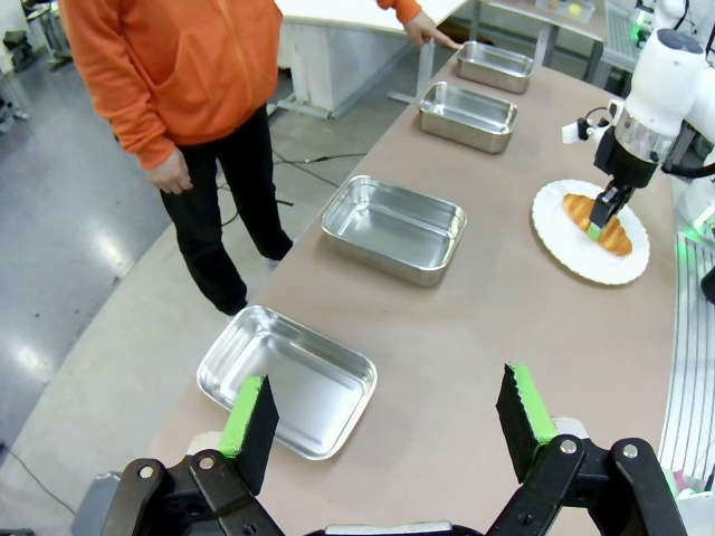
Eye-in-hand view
**Question:** How far off is the worktop at (x=480, y=335) from whoever took this picture, in centimetres? A rough figure will do. Use a full sentence.
**Answer:** The camera sees the worktop at (x=480, y=335) at a depth of 51 centimetres.

**Question:** The spot at (x=134, y=484) and the spot at (x=155, y=428): which is further from the camera? Use a full sentence.
**Answer:** When the spot at (x=134, y=484) and the spot at (x=155, y=428) are compared by camera distance, the farther is the spot at (x=155, y=428).

**Question:** How far apart, point to point, are the spot at (x=336, y=297) and the worktop at (x=480, y=335), in centimetres? A rough figure will do. Use a full sentence.
**Answer:** The Euclidean distance from the spot at (x=336, y=297) to the worktop at (x=480, y=335) measures 20 centimetres.

**Question:** Going by depth from the camera, is the spot at (x=35, y=332) the nearer one relative to the spot at (x=313, y=414)? Answer yes or no.
**Answer:** No

**Question:** What's the as-the-crow-flies distance from the spot at (x=313, y=414) to the spot at (x=50, y=347), in centimetres? A rough figure will do. Use a full sentence.
**Answer:** Measured in 3D, the distance from the spot at (x=313, y=414) to the spot at (x=50, y=347) is 174 centimetres.

